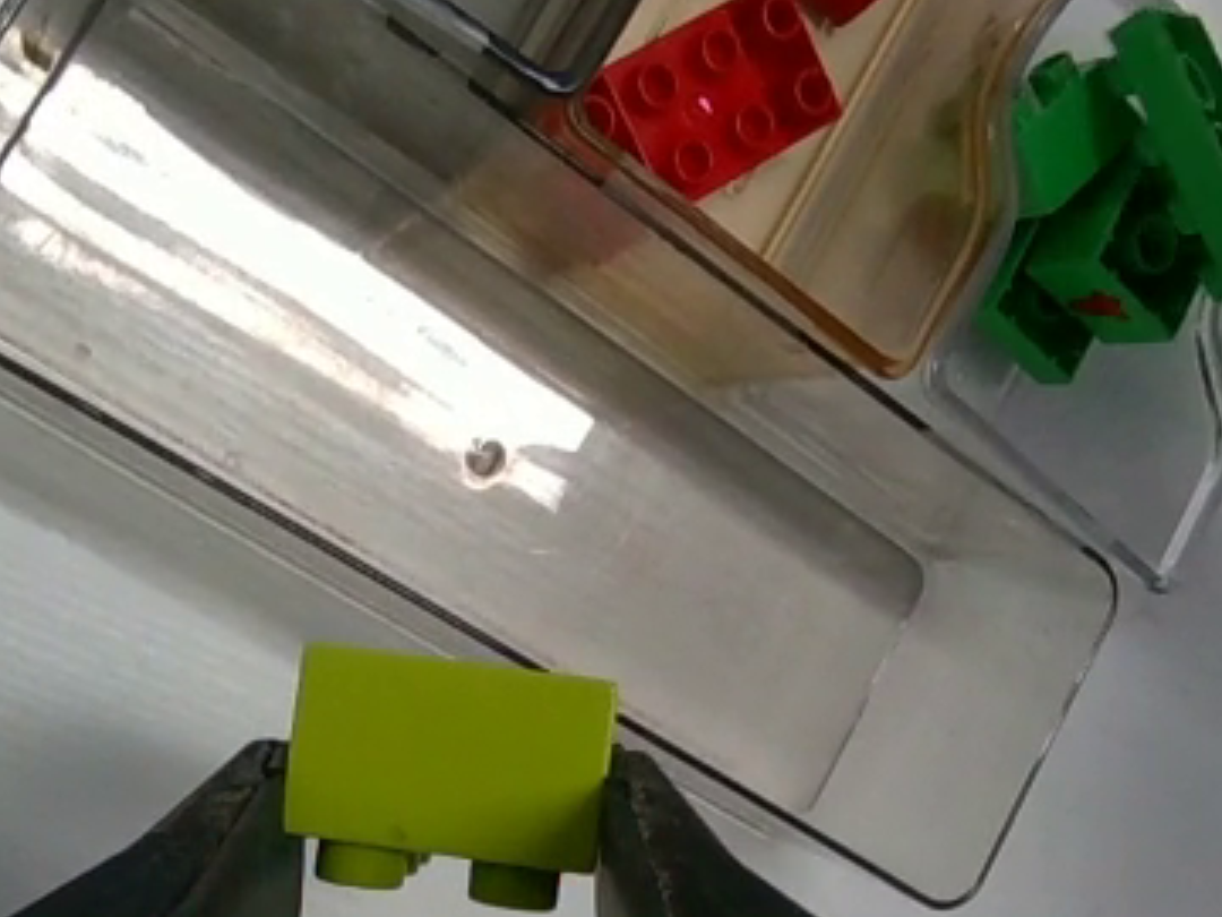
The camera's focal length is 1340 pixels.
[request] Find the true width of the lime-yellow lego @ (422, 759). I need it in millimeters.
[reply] 19 mm.
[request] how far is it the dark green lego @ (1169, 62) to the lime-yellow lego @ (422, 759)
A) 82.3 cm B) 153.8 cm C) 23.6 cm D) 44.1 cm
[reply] C)
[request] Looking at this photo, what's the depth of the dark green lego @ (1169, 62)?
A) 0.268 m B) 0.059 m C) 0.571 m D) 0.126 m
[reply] A)
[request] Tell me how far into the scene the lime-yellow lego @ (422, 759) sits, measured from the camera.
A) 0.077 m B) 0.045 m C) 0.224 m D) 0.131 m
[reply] D)
